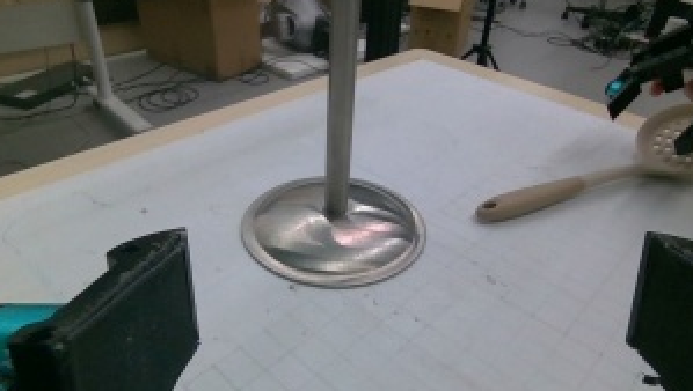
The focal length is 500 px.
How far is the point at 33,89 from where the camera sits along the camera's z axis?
2009mm

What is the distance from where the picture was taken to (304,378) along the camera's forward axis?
0.284 m

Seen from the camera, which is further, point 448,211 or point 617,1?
point 617,1

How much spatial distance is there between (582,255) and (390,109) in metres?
0.311

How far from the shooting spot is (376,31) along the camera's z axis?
2053 millimetres

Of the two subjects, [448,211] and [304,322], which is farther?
[448,211]

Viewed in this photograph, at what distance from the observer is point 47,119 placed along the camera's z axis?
1892 mm

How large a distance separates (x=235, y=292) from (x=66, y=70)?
2.194 metres

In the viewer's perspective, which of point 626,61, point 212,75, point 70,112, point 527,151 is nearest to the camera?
point 527,151

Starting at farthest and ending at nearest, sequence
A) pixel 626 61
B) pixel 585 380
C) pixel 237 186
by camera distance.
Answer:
pixel 626 61, pixel 237 186, pixel 585 380

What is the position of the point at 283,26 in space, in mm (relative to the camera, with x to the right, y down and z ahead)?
(-311, -842, 2577)

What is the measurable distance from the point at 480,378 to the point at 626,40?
3.656m

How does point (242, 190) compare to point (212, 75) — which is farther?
point (212, 75)

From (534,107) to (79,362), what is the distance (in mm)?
693

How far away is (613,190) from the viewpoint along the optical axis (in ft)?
1.620

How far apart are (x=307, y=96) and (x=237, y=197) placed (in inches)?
9.83

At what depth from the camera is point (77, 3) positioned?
69.65 inches

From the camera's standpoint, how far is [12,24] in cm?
169.7

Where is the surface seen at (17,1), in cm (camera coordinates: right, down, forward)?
(-118.9, -70.1, 188.0)

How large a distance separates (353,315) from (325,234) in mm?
82

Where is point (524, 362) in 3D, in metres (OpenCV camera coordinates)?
(0.111, 0.104, 0.303)

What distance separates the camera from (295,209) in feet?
1.368

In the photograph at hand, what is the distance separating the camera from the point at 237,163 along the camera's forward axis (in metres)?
0.494
